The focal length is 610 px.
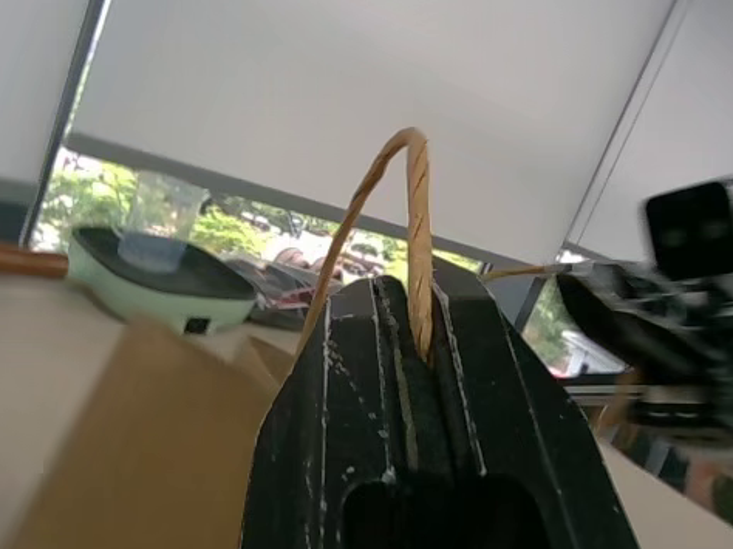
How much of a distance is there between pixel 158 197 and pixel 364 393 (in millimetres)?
631

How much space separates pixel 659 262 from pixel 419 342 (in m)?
0.211

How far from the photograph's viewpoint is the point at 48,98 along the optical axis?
697mm

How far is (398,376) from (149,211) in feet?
2.070

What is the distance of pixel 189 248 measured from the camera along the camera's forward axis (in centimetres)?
72.1

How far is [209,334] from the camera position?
62.7cm

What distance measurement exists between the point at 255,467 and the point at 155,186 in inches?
24.87

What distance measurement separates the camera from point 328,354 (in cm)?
6.8

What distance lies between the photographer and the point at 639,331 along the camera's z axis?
195 millimetres

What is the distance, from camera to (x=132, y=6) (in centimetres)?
73.0

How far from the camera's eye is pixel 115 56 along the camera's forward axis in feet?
2.427

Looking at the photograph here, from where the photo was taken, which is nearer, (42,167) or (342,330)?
(342,330)

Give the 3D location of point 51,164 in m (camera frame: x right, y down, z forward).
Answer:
(-0.389, -0.136, 0.731)

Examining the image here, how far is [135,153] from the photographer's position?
80.4 cm

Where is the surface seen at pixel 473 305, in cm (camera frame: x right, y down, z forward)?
(1.3, 0.4, 7.5)

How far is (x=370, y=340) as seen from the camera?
2.77 inches

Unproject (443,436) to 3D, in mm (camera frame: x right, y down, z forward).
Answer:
(8, 17, 63)

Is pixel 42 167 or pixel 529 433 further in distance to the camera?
pixel 42 167

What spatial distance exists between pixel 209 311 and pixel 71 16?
15.38 inches

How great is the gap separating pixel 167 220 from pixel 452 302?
62.6cm
